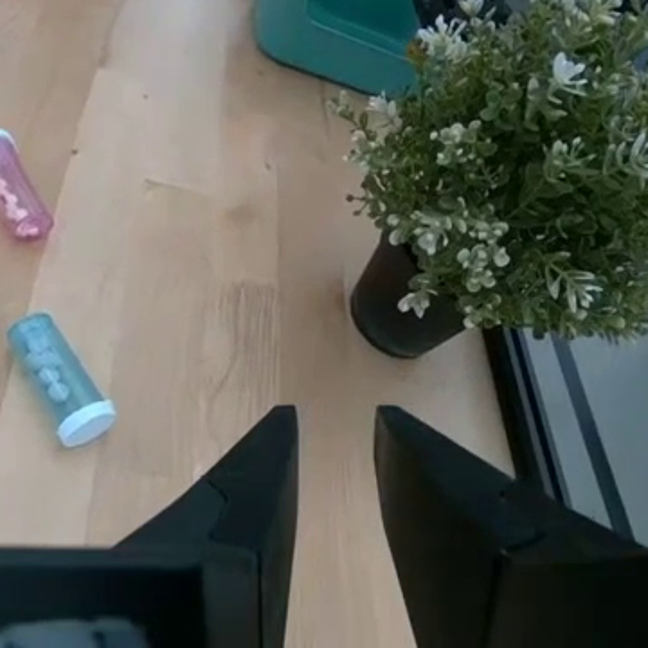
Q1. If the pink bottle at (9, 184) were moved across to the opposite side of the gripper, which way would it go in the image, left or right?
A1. right

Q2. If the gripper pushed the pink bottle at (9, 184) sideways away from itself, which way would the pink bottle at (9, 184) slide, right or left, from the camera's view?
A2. left

